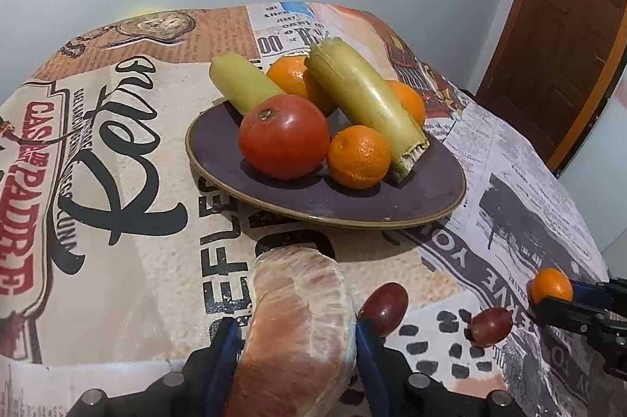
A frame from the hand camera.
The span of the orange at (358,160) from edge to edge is 3.4 centimetres.
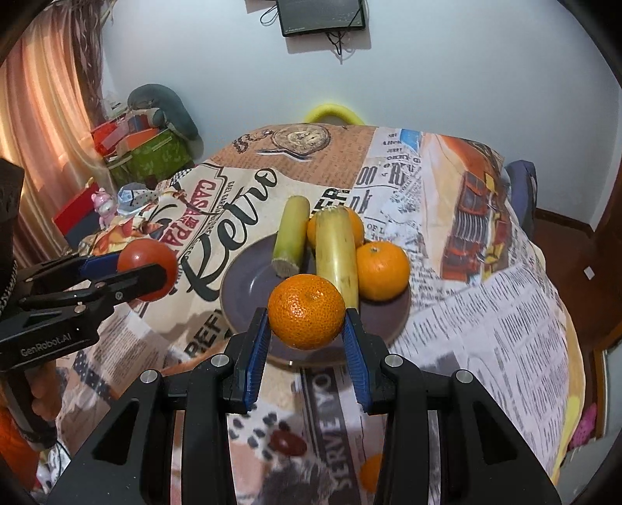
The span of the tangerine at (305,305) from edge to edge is 3.6 centimetres.
